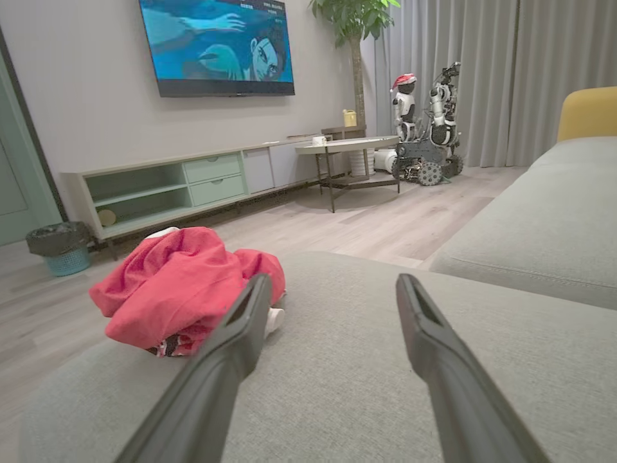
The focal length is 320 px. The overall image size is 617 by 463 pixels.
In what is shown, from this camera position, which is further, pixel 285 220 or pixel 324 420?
pixel 285 220

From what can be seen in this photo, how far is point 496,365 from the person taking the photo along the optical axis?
0.852ft

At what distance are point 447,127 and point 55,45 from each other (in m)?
2.683

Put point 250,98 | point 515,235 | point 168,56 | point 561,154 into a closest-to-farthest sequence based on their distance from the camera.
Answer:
1. point 515,235
2. point 561,154
3. point 168,56
4. point 250,98

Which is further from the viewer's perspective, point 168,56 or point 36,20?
point 168,56

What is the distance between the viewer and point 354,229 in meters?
1.880

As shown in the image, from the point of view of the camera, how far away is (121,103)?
2.045 meters

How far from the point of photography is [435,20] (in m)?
3.331

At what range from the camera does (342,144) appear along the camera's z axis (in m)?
2.225

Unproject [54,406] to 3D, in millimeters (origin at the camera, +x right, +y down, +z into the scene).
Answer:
(-274, 188, 336)

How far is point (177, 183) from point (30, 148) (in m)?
0.732

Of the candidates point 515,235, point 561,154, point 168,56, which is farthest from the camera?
point 168,56

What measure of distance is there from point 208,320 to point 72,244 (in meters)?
1.751

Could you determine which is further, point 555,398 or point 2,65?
point 2,65

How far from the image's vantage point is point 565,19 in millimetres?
2593

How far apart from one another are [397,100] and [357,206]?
1.738m

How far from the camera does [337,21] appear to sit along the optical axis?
315.5 cm

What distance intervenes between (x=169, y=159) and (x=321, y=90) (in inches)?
73.57

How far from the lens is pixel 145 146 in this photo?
2.164 meters

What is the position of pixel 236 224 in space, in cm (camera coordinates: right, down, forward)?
(-49.6, -4.3, 227.2)

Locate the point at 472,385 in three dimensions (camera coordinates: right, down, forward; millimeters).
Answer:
(35, 32, 62)

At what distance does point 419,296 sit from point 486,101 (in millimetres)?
3795

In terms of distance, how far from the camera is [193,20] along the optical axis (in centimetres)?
227.0
